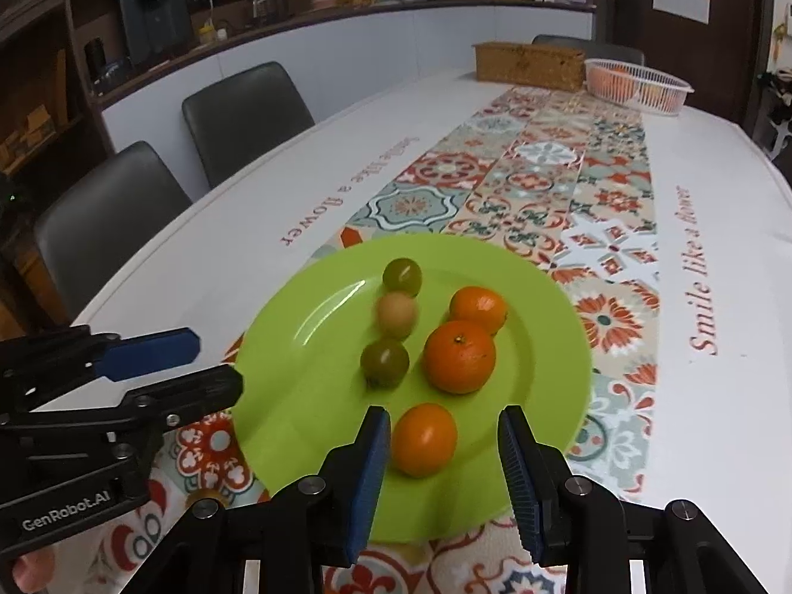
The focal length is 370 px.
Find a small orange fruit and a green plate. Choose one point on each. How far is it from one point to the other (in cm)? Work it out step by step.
Small orange fruit: at (480, 305), depth ≈ 21.6 cm
Green plate: at (304, 402), depth ≈ 20.7 cm
Offset across the image ≈ 12.0 cm
Depth offset = 21.6 - 20.7 = 0.9 cm
Straight-line distance = sqrt(offset across the image^2 + depth offset^2) = sqrt(12.0^2 + 0.9^2) = 12.0 cm
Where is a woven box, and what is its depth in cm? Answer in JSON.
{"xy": [500, 63], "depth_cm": 71.5}
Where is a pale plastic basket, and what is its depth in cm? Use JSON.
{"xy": [626, 84], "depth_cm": 58.1}
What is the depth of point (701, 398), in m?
0.19
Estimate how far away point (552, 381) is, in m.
0.19
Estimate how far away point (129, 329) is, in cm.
27.2
